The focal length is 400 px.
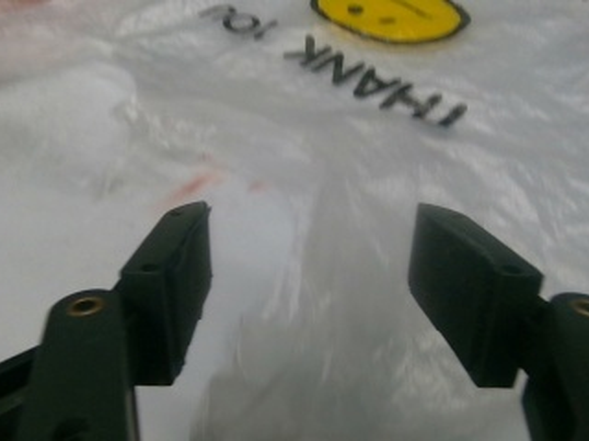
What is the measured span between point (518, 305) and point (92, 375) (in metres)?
0.070

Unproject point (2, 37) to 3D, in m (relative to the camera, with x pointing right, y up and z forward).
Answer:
(-0.261, 0.164, 0.344)

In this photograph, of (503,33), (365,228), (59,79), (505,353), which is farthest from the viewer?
(59,79)

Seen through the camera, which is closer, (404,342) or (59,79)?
(404,342)

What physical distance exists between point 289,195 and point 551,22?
0.734ft

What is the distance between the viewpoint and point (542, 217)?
17.2 cm

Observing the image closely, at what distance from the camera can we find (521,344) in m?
0.073

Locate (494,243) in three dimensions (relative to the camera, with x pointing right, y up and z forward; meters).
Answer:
(0.040, -0.005, 0.082)

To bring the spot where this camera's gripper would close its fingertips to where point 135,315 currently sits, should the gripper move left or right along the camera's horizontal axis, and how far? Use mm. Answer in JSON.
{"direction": "left", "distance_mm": 32}

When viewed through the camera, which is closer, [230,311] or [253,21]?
[230,311]

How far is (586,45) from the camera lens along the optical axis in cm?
25.0

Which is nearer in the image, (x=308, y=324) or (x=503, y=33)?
(x=308, y=324)

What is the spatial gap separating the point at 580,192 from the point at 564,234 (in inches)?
1.05

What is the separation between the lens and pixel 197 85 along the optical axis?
0.885 ft

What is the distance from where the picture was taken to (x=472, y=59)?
252 millimetres

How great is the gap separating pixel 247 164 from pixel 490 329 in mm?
161

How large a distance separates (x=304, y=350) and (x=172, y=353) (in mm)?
82

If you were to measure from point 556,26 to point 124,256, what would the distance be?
0.302 metres

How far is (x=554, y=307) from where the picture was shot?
0.226 feet

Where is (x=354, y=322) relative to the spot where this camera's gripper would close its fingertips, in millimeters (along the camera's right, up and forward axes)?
(18, -32, 39)

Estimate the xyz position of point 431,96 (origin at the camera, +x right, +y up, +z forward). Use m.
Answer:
(0.079, 0.072, 0.234)

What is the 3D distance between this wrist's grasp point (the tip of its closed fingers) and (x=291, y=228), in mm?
71

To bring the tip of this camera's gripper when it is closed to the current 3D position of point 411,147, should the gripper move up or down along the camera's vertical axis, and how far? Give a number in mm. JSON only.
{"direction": "up", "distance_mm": 44}

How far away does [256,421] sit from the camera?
0.132m

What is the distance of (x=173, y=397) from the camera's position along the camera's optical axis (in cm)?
14.0

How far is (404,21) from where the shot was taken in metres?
0.287

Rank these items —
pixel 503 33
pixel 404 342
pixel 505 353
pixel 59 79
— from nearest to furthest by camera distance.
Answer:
1. pixel 505 353
2. pixel 404 342
3. pixel 503 33
4. pixel 59 79
